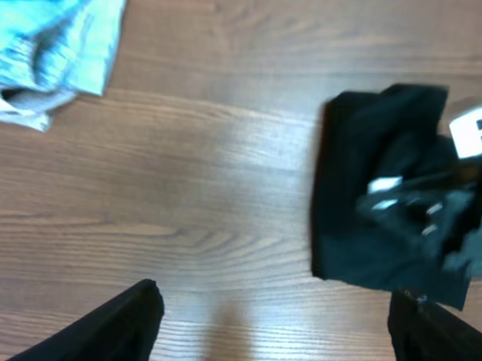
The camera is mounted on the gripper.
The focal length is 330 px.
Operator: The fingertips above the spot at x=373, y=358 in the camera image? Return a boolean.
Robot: True
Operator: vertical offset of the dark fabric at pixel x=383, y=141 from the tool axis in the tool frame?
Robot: Down: 68 millimeters
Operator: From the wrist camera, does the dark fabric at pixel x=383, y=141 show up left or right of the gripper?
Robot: Right
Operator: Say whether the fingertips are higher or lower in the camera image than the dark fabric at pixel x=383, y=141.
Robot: Lower
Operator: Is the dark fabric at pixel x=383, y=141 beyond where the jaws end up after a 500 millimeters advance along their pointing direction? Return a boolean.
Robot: False
